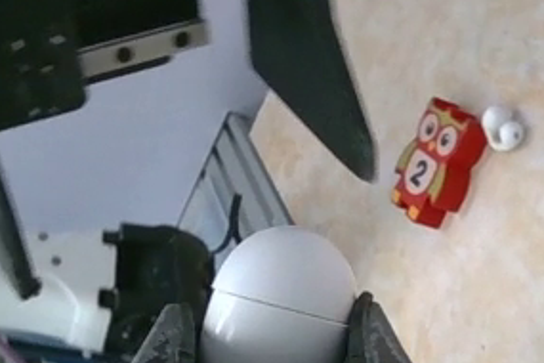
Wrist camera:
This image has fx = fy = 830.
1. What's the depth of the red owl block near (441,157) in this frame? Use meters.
~0.480 meters.
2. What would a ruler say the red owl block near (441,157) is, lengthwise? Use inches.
~2.8 inches.
